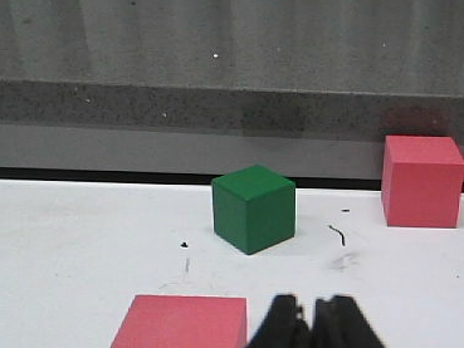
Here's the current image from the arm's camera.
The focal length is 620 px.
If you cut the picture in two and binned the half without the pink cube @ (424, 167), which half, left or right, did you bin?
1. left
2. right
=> 1.
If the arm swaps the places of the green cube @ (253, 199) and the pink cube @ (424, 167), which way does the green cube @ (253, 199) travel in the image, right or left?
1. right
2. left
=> 1.
